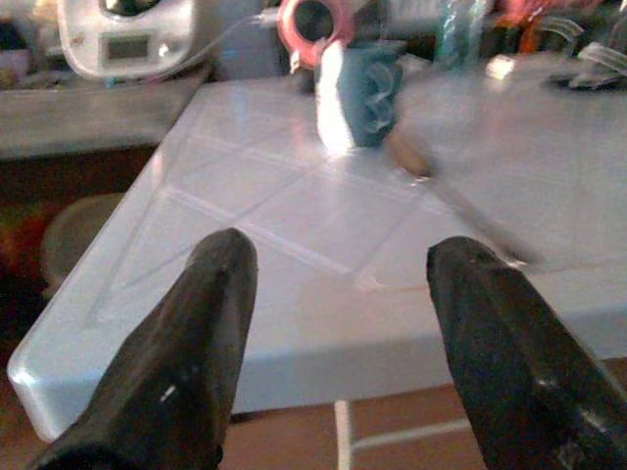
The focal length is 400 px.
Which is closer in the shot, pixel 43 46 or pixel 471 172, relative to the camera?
pixel 471 172

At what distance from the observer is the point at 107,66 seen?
0.768 m

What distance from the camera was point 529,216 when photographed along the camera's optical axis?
22.8 cm

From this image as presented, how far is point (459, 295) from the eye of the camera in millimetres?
84

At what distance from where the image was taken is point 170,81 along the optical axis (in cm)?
76.6

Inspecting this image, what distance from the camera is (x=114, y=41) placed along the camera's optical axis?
76.1 cm

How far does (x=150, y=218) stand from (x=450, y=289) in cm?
21.5

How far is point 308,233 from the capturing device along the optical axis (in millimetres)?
229

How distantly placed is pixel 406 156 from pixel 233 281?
0.252 meters

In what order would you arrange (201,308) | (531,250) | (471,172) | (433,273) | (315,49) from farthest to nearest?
(315,49) > (471,172) > (531,250) > (433,273) > (201,308)

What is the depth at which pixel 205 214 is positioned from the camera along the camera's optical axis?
256 millimetres

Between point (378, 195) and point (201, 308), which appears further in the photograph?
point (378, 195)

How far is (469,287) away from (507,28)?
790 millimetres

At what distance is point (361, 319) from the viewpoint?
0.165 meters

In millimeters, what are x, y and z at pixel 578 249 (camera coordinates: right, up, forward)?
(133, -9, 198)

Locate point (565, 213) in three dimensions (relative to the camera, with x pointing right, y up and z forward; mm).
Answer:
(145, 10, 228)

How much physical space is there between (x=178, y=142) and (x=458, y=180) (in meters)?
0.280

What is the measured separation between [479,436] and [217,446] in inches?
1.87

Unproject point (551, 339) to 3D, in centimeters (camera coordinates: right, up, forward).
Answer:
(3.7, -1.7, 6.2)

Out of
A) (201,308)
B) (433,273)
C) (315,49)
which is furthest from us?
(315,49)

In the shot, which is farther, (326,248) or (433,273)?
(326,248)

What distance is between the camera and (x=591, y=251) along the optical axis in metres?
0.196

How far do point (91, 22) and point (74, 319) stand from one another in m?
0.796
